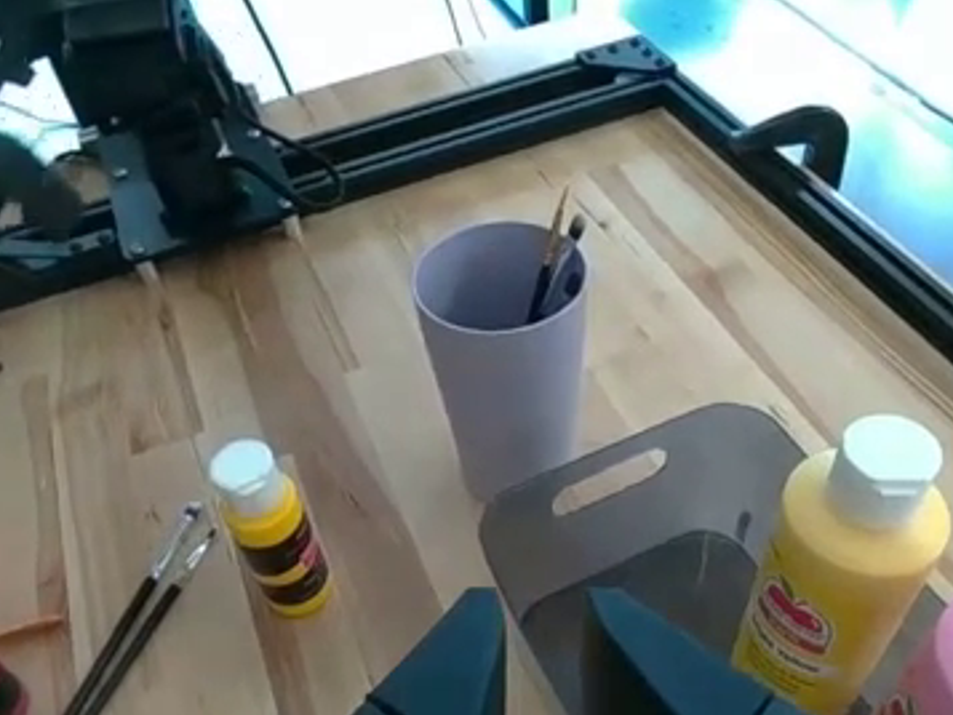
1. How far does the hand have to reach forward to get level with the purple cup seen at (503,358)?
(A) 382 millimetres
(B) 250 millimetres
(B)
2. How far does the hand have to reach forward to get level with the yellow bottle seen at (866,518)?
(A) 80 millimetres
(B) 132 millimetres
(B)
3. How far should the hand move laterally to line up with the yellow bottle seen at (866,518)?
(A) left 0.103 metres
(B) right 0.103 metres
(B)
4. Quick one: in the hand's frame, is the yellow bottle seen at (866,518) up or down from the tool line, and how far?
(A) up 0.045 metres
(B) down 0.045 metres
(B)
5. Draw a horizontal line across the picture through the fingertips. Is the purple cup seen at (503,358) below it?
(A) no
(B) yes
(A)
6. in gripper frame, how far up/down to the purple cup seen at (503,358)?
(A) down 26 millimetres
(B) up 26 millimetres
(A)
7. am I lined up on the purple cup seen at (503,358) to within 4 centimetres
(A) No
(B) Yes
(B)
